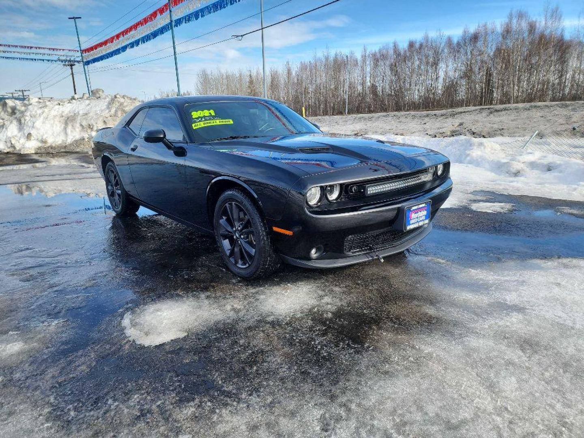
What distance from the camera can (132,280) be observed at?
3252 mm

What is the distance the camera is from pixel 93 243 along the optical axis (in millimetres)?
4285

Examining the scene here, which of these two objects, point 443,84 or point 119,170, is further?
point 443,84

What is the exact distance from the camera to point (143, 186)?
439 cm

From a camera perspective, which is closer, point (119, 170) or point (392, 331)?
point (392, 331)

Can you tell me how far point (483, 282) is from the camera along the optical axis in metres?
3.04

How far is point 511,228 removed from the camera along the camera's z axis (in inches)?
177

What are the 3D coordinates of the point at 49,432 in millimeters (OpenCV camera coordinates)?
(-1034, 908, 1663)

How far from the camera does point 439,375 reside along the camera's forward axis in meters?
1.95

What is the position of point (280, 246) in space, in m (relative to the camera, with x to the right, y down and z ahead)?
(-0.08, 0.20, 2.79)

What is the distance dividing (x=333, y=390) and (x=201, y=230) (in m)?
2.13

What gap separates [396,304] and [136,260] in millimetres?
2448

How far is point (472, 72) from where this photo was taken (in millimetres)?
33438

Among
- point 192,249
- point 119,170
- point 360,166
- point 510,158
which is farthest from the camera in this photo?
point 510,158

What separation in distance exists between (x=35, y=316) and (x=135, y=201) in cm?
241

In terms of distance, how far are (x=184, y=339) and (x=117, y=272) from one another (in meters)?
1.43

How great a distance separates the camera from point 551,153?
10031 mm

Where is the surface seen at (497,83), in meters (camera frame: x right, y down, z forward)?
(17.01, -11.23, 32.31)

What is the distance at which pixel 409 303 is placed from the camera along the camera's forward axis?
273 cm

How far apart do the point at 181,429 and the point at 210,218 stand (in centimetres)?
199

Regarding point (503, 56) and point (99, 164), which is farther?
point (503, 56)

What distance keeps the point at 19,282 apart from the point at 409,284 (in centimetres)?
319

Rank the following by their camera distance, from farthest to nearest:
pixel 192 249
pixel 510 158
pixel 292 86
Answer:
pixel 292 86, pixel 510 158, pixel 192 249
